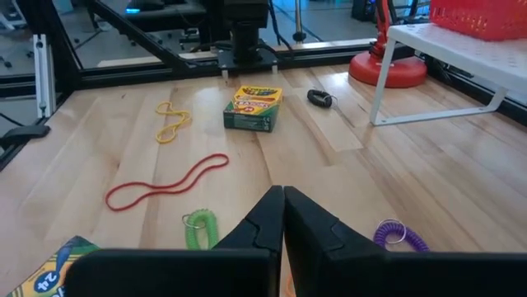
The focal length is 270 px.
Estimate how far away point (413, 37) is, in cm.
29.2
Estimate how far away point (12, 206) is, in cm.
28.8
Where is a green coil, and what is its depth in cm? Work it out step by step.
Pixel: (202, 218)
Edges: (185, 230), (217, 228)
Size in the image = √((217 − 185)² + (230 − 228)²) = 32 px
Physical size ≈ 3.0 cm
Distance from the camera = focal length × physical size ÷ size in the image = 270 × 3.0 ÷ 32 = 25.3 cm
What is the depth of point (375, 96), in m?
0.38
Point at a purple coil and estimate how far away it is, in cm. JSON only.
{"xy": [389, 228], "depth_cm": 24.9}
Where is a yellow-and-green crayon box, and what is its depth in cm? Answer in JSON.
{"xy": [77, 248], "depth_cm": 21.6}
